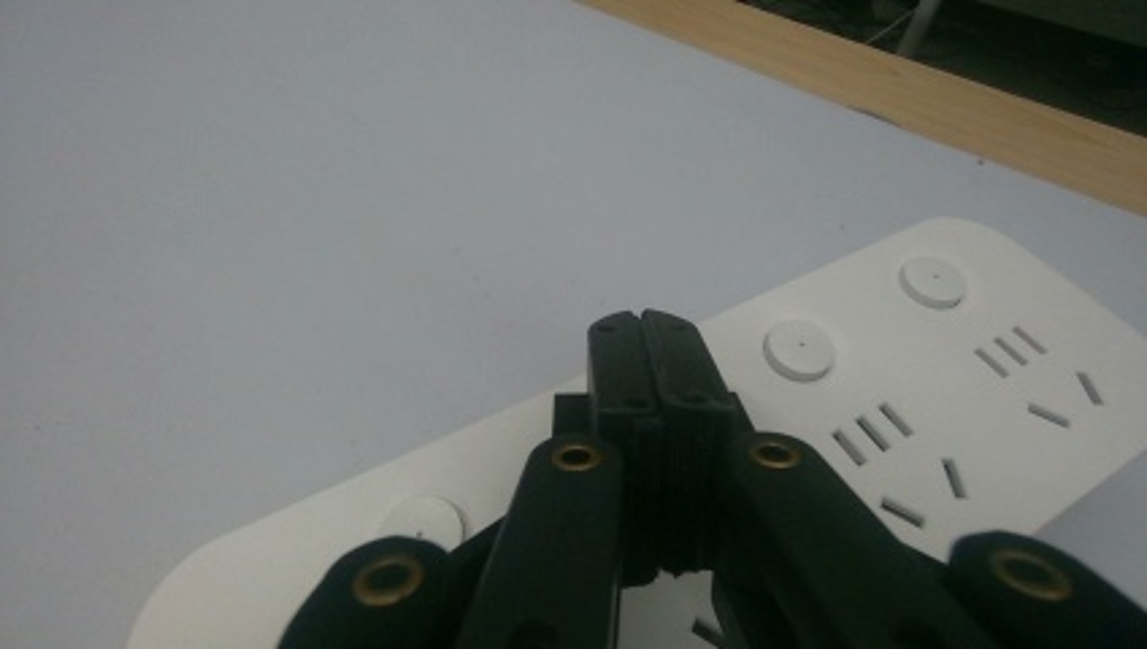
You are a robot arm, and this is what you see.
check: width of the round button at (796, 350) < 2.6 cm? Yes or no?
Yes
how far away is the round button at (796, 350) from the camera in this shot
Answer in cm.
About 12.3 cm
